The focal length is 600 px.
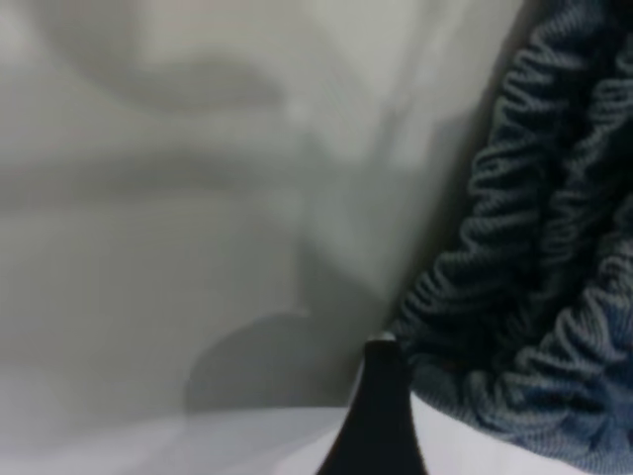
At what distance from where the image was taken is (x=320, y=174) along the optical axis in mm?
107

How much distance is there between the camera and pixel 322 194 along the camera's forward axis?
109 mm

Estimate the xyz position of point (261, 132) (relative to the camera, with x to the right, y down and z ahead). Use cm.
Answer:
(-1.0, -1.8, 9.8)

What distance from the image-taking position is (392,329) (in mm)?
129

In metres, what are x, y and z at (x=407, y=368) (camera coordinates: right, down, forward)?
(0.017, 0.024, 0.119)

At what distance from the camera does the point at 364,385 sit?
10.5 centimetres

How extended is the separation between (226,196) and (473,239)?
0.051 metres

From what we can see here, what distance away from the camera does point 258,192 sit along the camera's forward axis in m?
0.102

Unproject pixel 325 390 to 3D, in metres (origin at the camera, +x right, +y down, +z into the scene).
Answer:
(0.000, 0.031, 0.128)

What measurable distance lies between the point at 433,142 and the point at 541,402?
52 mm

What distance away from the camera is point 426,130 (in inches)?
4.59

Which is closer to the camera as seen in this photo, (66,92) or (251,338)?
(66,92)

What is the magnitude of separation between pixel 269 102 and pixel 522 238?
5.7 centimetres

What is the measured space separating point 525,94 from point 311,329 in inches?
2.43

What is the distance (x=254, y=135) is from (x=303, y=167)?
11 millimetres

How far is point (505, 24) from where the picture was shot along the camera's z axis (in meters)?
0.117

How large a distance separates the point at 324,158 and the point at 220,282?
2.8cm

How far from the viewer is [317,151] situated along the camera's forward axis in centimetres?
10.5

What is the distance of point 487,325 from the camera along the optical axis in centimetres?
12.4

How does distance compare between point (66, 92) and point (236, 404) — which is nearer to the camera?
point (66, 92)
